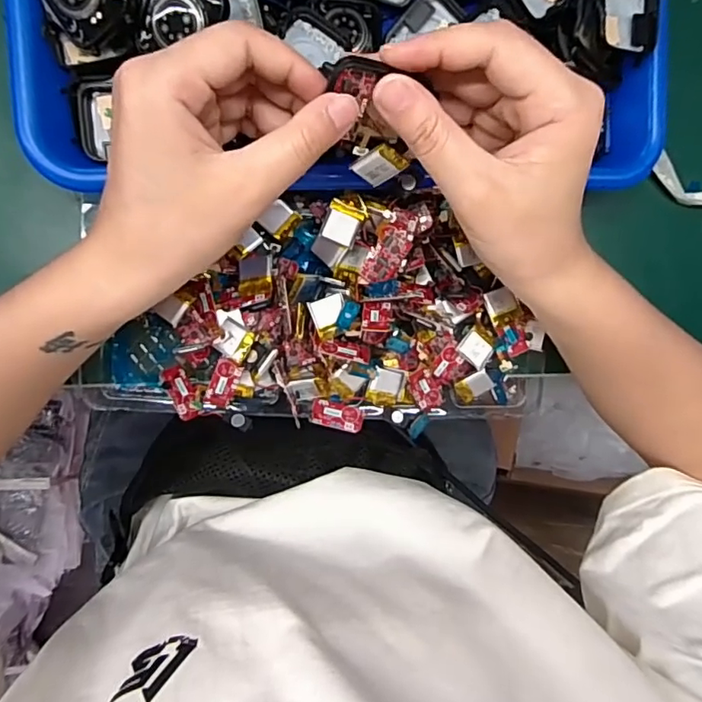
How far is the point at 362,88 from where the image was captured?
0.211 meters

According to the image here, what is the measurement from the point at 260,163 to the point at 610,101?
0.723 feet

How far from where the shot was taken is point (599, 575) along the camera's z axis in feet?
0.966

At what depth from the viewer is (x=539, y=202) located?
0.219 m

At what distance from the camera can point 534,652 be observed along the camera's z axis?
0.840 feet

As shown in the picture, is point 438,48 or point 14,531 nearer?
point 438,48

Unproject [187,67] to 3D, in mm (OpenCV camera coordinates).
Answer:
(-57, -99, 191)

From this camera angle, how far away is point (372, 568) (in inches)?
12.75

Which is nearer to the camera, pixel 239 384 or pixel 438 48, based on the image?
pixel 438 48

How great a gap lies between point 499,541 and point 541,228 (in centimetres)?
18.5

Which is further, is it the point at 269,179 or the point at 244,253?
the point at 244,253

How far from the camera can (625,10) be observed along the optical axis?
289 millimetres

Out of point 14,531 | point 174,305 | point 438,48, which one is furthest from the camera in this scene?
point 14,531

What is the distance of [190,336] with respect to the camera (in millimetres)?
288

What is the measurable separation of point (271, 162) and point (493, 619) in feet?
0.789

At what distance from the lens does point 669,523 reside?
28.9 cm

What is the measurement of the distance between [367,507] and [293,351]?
12.5 cm

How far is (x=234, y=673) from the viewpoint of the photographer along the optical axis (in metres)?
0.233

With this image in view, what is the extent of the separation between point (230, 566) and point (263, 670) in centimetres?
7.1

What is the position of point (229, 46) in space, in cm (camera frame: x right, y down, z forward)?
(-4.4, -10.9, 19.5)

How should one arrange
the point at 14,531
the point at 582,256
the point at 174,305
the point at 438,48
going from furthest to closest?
the point at 14,531 > the point at 174,305 > the point at 582,256 > the point at 438,48

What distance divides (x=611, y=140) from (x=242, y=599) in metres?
0.318

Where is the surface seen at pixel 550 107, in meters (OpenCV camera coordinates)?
(0.074, -0.091, 0.203)
